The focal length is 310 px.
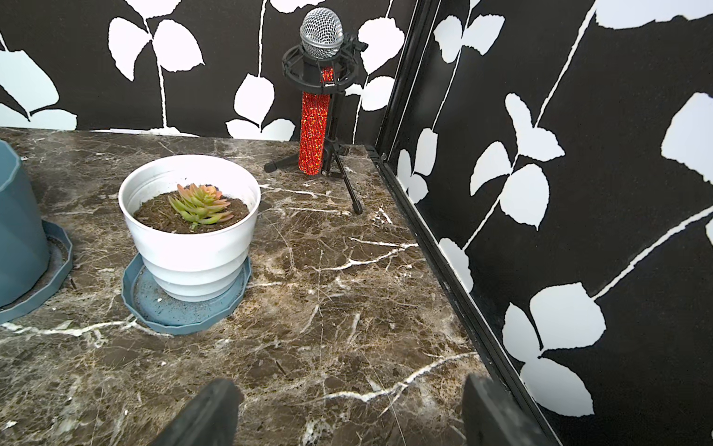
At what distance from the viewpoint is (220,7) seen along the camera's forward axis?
501 millimetres

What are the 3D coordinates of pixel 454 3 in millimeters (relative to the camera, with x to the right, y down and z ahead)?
(172, -363, 547)

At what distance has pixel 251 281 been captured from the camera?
400 mm

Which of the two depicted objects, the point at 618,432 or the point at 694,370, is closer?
the point at 694,370

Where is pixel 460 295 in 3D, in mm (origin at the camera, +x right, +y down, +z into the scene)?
(164, 107, 512)

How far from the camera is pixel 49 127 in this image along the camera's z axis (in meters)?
0.534

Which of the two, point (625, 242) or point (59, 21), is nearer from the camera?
point (625, 242)

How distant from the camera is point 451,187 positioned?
0.578 metres

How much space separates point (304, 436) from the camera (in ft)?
0.989

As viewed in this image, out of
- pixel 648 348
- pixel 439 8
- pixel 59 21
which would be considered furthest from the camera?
pixel 439 8

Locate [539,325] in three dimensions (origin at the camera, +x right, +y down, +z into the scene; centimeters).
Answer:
(24.0, 12.5, 42.9)

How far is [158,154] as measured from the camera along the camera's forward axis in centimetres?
52.7

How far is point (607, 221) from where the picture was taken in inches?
13.74

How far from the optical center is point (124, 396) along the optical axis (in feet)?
0.934

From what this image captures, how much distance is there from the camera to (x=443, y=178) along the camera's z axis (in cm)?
59.7

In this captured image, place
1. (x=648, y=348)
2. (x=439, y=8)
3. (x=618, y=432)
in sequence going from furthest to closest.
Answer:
(x=439, y=8) → (x=618, y=432) → (x=648, y=348)

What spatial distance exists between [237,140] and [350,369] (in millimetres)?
463

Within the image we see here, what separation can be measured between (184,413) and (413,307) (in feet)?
1.260

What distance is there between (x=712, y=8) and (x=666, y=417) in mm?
341

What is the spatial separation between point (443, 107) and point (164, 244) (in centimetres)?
50.8

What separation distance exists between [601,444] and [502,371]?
0.111 m

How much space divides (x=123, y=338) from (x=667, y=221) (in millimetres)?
541
